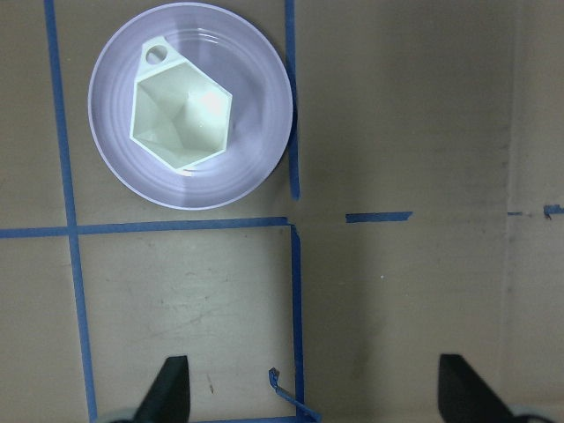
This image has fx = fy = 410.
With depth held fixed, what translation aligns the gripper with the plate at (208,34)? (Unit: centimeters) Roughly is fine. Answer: left 9 centimetres, up 21 centimetres
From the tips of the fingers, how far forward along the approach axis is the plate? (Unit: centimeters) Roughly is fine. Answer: 27 centimetres
